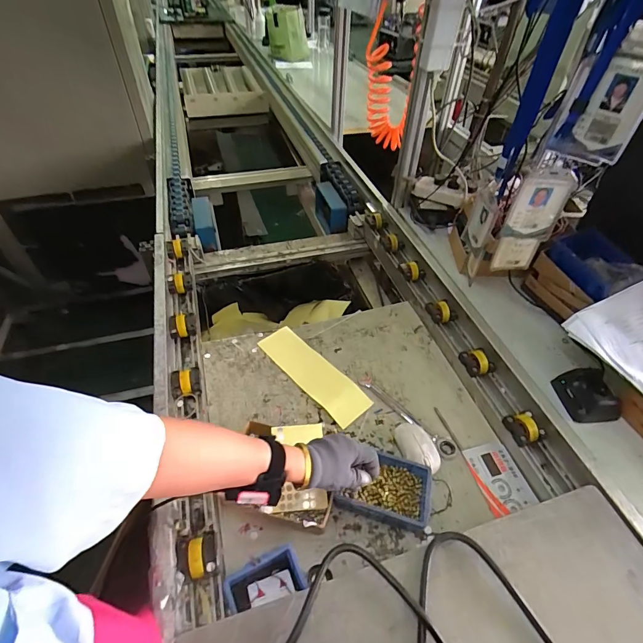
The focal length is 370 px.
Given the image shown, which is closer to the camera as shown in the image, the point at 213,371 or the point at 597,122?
the point at 597,122

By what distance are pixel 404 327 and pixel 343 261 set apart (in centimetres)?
32.8

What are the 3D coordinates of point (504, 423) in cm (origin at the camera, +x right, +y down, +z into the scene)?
(31.9, 17.7, 65.0)

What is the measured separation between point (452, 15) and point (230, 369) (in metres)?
0.813

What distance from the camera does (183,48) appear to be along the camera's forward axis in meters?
2.231

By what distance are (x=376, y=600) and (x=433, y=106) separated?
0.995 meters

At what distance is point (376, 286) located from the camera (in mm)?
1044

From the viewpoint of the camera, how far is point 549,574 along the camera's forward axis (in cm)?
47.7

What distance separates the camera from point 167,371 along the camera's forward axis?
67.5 centimetres

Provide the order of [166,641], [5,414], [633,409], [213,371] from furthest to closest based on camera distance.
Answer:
[213,371]
[633,409]
[166,641]
[5,414]

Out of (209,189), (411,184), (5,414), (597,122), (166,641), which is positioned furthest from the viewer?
(209,189)

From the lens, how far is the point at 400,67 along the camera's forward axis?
171.5 centimetres

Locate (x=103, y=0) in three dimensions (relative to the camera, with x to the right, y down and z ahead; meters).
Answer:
(-0.528, -0.777, 0.903)

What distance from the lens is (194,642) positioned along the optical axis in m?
0.419

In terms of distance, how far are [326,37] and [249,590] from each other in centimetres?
250.2

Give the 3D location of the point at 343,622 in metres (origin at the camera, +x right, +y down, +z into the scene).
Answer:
(0.026, 0.353, 0.437)

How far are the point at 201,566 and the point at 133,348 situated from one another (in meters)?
1.144

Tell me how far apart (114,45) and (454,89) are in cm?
92.1

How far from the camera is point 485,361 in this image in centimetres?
72.7

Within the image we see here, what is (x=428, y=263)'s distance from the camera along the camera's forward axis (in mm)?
932

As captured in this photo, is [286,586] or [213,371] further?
[213,371]

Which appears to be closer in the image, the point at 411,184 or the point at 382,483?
the point at 382,483

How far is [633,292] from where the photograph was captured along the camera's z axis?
0.679m
